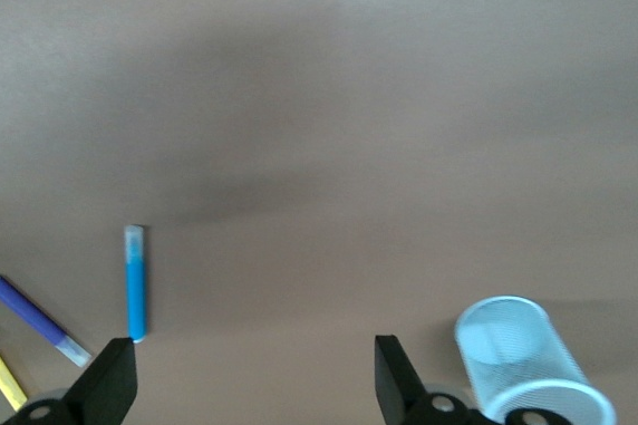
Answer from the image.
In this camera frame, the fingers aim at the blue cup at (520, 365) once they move down.
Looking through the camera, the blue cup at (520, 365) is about 12.9 inches away.
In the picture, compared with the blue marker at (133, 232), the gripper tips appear lower.
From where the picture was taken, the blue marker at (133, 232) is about 15.7 inches away.
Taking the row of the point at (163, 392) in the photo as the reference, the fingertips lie above it.
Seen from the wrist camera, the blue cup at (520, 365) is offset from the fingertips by 7.6 inches right.
